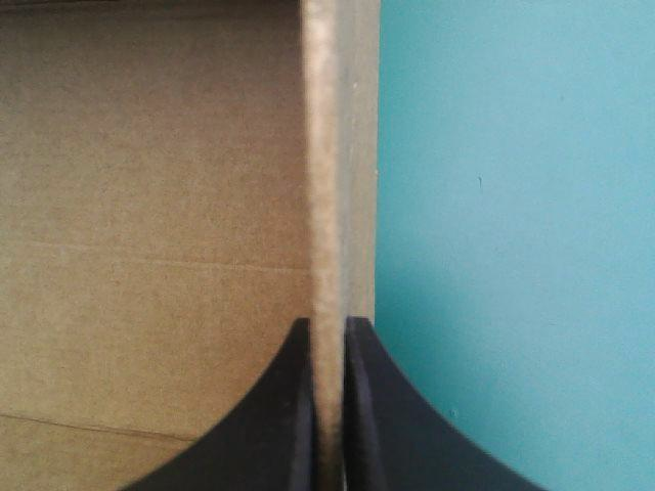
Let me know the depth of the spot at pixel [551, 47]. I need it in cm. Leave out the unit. 40.3
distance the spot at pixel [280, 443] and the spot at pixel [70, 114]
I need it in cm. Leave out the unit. 15.9
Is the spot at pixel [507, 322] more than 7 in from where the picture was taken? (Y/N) Y
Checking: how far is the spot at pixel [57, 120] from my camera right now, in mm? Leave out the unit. 185
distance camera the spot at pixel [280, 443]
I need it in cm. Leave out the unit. 7.0
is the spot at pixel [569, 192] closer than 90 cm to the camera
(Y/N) Y
